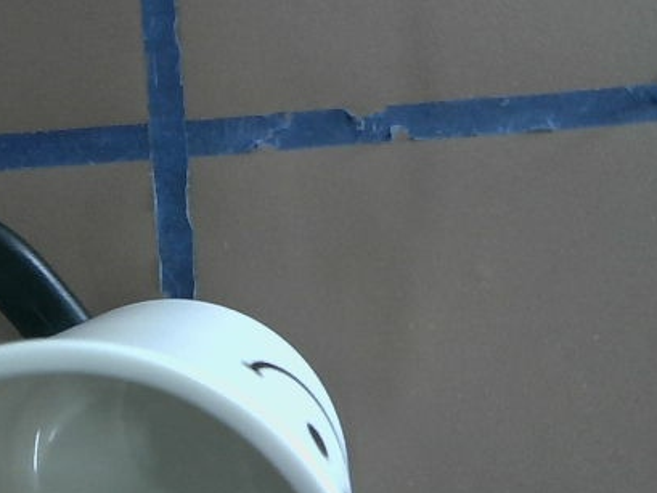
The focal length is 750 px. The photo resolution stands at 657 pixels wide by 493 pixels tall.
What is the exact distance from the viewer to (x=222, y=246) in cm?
19.9

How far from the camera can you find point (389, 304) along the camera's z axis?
200 millimetres

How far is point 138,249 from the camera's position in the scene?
0.200 metres

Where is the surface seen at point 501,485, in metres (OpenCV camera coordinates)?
(0.046, 0.063, 0.206)

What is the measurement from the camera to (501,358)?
0.202 metres

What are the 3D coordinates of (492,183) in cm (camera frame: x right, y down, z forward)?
(4.3, -1.7, 19.8)

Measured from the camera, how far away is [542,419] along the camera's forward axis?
0.669 ft

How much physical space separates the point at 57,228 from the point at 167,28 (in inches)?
2.45

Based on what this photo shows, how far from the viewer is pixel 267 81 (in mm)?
197

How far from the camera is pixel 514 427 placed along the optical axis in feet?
0.670

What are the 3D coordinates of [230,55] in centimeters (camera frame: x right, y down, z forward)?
(-2.6, -5.1, 19.6)

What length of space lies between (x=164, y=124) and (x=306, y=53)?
4.3 cm

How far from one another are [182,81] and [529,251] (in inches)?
4.04

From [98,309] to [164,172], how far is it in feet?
0.136

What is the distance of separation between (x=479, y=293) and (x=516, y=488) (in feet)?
0.175

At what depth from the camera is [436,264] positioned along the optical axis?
0.199 m

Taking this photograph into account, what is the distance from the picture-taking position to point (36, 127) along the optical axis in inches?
7.79
